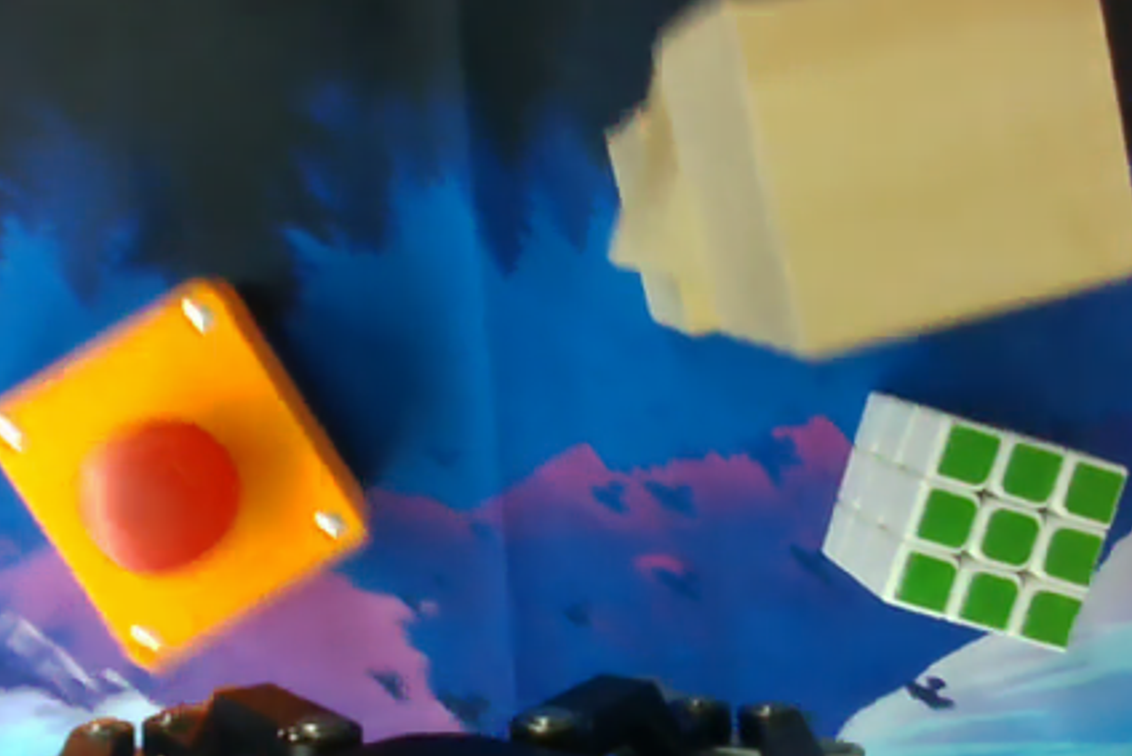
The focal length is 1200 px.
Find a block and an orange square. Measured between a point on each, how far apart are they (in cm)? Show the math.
Block: at (871, 137), depth ≈ 20.1 cm
Orange square: at (185, 364), depth ≈ 31.6 cm
Offset across the image ≈ 14.5 cm
Depth offset = 31.6 − 20.1 = 11.5 cm
Straight-line distance = √(offset across the image² + depth offset²) = √(14.5² + 11.5²) = 18.5 cm
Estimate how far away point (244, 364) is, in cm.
31.7
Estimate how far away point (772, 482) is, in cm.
38.9
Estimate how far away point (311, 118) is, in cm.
37.1
